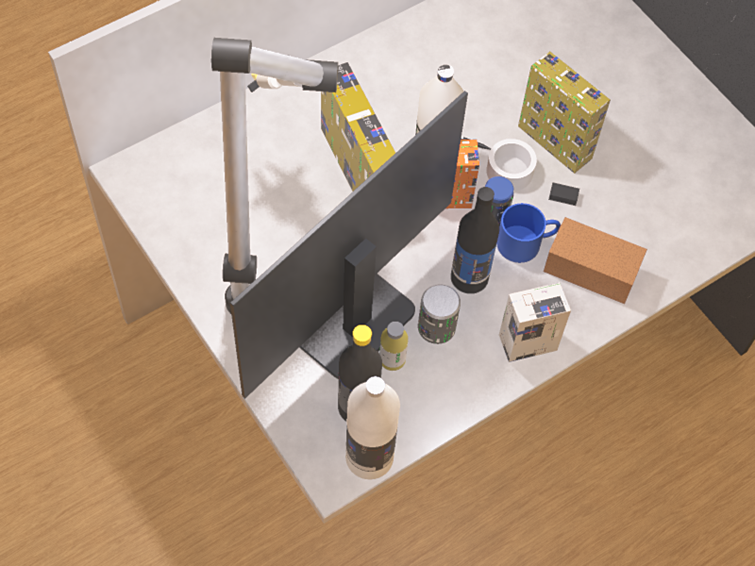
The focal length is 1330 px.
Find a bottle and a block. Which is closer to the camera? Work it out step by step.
Bottle: pixel (372, 428), depth ≈ 219.8 cm
Block: pixel (563, 193), depth ≈ 269.6 cm
Depths: 219.8 < 269.6
Closer to the camera: bottle
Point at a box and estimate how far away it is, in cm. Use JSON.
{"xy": [353, 129], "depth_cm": 253.8}
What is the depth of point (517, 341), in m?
2.46
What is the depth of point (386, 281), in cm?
259.2
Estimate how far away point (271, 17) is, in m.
2.68
